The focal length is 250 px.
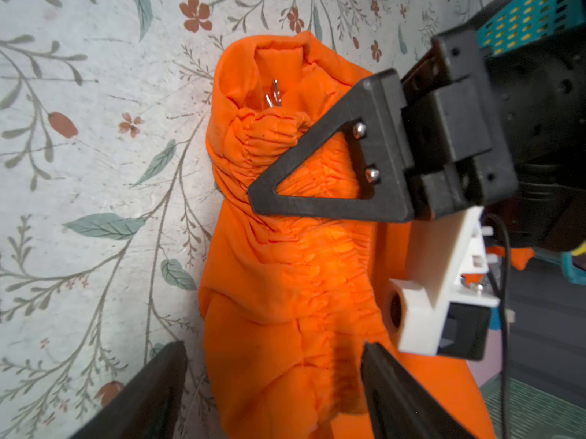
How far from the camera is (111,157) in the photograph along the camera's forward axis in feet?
0.38

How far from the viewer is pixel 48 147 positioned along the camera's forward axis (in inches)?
3.95

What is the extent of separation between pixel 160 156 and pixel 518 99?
0.17 meters

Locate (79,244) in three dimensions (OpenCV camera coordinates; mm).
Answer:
(-100, 11, 109)

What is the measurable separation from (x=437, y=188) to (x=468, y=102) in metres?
0.03

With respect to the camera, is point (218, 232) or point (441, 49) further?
point (218, 232)

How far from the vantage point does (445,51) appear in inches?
3.63

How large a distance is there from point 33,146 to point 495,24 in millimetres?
499

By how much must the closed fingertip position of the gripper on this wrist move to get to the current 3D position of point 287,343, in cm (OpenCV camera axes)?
(0.3, 0.5, 2.0)

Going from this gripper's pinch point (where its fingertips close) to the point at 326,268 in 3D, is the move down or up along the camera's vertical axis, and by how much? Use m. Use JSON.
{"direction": "up", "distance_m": 0.027}

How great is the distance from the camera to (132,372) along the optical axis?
4.93 inches

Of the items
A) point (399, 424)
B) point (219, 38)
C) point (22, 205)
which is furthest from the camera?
point (219, 38)

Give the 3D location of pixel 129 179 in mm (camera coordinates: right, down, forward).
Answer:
(-83, -19, 119)

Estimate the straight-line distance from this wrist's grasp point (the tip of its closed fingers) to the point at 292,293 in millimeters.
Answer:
29

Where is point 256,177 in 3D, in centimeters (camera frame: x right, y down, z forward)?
(-2.0, -2.1, 13.2)

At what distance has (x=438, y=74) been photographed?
0.10 metres

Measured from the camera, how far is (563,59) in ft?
0.38

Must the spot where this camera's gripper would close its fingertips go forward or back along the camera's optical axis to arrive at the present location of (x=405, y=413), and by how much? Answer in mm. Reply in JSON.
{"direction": "back", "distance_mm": 24}

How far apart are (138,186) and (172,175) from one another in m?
0.02

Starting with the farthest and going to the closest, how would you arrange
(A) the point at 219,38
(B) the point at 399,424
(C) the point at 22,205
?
1. (A) the point at 219,38
2. (C) the point at 22,205
3. (B) the point at 399,424

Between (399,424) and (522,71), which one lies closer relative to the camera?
(399,424)

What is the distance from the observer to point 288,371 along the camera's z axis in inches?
4.41

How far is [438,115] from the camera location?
0.304 feet

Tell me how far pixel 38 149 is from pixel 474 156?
0.581 feet

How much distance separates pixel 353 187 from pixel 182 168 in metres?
0.09

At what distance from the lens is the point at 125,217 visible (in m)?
0.12
